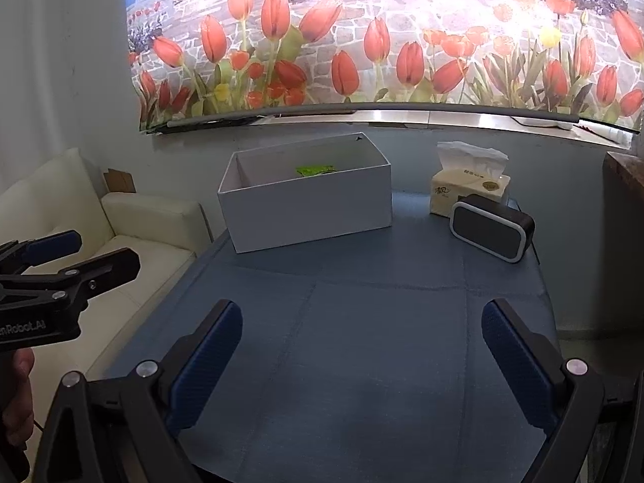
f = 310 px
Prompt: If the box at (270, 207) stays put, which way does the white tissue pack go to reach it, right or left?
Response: left

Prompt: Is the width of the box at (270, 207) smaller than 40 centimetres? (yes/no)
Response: yes

